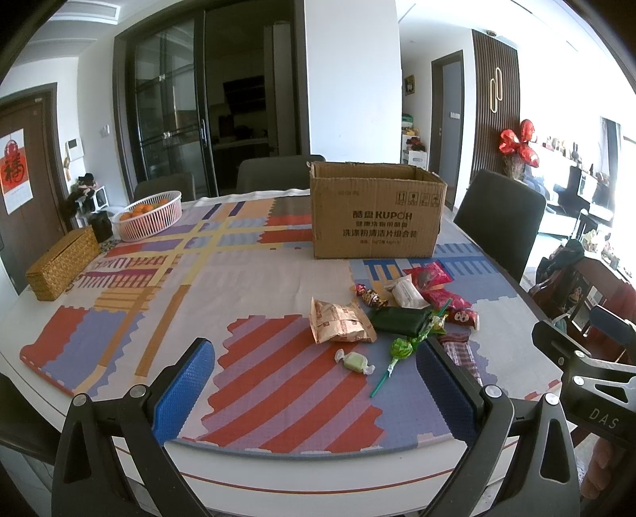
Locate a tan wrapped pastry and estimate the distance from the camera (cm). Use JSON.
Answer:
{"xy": [342, 323], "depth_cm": 27.1}

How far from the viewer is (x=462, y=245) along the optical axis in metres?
0.48

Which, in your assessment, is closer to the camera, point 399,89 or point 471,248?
point 471,248

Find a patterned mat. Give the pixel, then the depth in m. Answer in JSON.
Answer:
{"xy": [247, 278], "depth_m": 0.402}

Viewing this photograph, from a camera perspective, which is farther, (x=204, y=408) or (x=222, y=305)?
(x=222, y=305)

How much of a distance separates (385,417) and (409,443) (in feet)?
0.12

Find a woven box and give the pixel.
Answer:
(62, 265)

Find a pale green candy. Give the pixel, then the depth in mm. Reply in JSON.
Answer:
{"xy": [355, 362], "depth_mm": 251}

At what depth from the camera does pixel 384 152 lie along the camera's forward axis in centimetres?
142.1

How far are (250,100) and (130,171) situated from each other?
2157 millimetres

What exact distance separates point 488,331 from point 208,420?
36.8 cm

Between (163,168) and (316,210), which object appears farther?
(163,168)

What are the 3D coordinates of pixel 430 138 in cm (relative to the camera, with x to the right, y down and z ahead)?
(170.0, -194.1, 294.0)

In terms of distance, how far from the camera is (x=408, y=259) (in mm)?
435

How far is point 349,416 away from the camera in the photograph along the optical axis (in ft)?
0.67

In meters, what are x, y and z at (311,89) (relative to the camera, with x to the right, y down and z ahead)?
(-0.025, -1.101, 1.192)

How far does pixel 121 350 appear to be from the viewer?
0.26 m

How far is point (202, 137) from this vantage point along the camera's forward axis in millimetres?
1427

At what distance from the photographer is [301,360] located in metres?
0.27

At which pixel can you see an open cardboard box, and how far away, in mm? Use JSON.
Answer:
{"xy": [376, 217], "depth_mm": 387}

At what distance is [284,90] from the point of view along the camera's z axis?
1.32 meters

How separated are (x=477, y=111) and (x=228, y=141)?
10.854ft

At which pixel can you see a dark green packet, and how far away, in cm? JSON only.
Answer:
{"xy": [400, 320], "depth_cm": 28.0}
